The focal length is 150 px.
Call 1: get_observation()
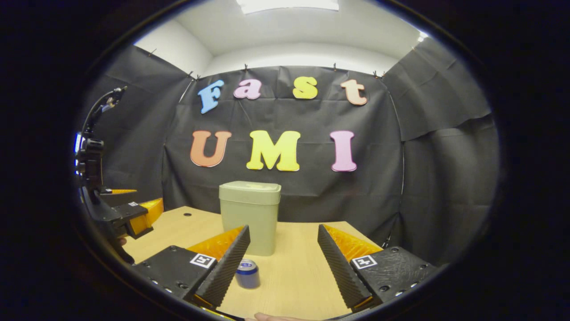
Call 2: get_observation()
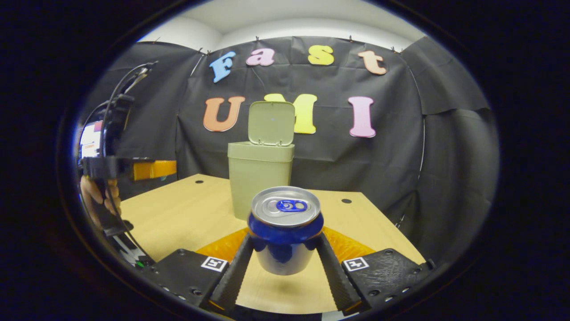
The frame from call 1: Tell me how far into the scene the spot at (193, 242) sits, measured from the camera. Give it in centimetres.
42
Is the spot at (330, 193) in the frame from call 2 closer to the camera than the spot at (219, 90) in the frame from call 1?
Yes.
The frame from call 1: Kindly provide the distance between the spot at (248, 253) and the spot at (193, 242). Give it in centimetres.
26
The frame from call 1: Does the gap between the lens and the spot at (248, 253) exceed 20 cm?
Yes.
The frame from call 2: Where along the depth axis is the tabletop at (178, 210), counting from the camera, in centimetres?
43
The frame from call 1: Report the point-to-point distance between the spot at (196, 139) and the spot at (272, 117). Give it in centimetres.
63
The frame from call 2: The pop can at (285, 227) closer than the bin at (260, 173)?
Yes.
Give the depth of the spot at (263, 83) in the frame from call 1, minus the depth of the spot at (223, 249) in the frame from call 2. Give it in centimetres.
93
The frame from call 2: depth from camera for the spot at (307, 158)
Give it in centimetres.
87
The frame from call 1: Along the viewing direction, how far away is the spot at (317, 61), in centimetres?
96
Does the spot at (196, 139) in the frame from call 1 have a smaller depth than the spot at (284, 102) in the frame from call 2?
No.
